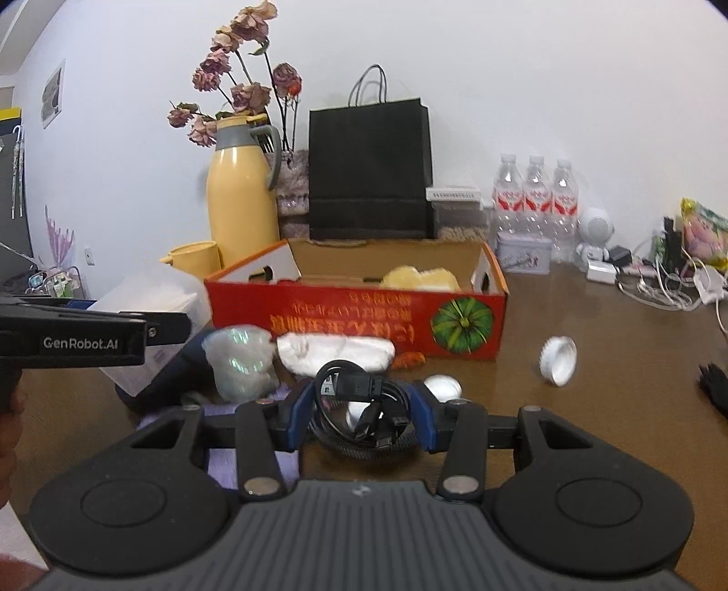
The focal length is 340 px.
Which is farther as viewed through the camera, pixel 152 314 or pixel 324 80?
pixel 324 80

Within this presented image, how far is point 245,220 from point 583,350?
1.886 feet

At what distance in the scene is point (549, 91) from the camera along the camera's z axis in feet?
1.78

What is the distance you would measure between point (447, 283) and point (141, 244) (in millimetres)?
1221

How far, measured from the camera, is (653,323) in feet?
1.17

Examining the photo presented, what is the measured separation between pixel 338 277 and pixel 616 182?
2.104 feet

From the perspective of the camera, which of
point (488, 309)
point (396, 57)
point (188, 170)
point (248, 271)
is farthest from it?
point (188, 170)

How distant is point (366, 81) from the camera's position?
2.182 ft

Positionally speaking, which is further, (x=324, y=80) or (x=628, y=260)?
(x=324, y=80)

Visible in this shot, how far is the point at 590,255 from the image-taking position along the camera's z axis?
1.956 ft

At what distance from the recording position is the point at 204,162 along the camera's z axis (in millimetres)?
884

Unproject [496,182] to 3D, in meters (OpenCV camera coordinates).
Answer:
(0.282, -0.256, 0.647)

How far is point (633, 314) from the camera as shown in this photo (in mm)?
386

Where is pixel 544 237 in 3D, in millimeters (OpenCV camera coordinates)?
(376, -139, 624)

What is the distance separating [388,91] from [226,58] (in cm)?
36.4

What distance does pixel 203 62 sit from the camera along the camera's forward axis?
50.2 centimetres

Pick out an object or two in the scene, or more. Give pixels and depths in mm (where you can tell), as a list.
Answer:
- crumpled clear bag (241, 364)
- red cardboard box (355, 328): 337 mm
- coiled black cable (360, 405)
- brown table (592, 409): 228 mm
- white cloth (337, 350): 300 mm
- purple pouch (219, 459): 196 mm

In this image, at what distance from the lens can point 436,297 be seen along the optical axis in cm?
30.3
